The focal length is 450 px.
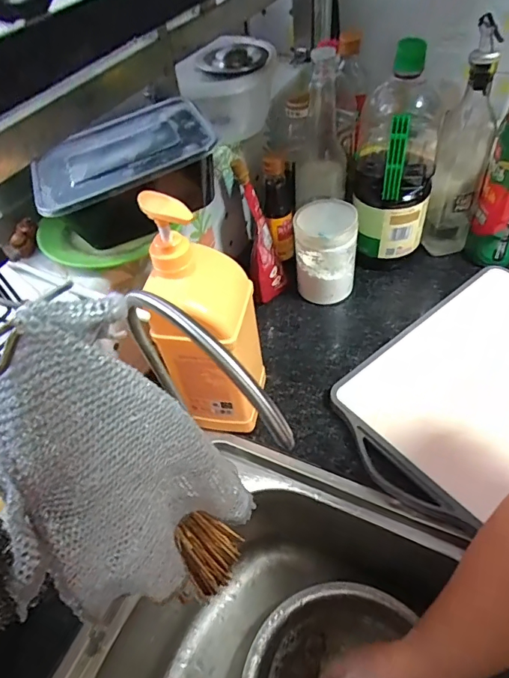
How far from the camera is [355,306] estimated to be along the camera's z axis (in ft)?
2.132

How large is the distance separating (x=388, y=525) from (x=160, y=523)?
336 mm

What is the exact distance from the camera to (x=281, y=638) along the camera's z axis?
0.538 metres

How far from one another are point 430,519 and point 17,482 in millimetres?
423

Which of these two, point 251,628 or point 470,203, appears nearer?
point 251,628

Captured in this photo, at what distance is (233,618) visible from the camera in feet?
1.905

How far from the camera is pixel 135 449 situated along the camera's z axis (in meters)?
0.174

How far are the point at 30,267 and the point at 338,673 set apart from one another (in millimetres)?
480

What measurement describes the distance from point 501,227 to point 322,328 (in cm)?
28.1

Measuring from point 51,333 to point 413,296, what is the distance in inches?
23.91

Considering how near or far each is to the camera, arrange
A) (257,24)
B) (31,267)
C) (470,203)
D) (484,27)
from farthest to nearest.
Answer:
(257,24) → (470,203) → (484,27) → (31,267)

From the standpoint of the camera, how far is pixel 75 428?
14.8 centimetres

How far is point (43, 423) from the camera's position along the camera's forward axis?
0.139 meters

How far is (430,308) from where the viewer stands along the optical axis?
630 mm

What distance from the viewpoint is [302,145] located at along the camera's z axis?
0.668m

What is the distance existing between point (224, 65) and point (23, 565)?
1.771 feet

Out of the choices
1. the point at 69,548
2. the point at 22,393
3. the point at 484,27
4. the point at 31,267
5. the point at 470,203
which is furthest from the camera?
the point at 470,203

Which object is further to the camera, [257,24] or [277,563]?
[257,24]

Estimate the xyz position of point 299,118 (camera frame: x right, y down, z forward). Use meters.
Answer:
(0.061, -0.298, 0.613)

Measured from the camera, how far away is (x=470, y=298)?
25.95 inches

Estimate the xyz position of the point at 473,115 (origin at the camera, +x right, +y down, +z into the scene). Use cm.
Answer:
(26.6, -27.2, 55.1)

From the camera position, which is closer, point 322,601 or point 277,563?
point 322,601

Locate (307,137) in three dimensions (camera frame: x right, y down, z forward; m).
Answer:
(0.075, -0.287, 0.644)
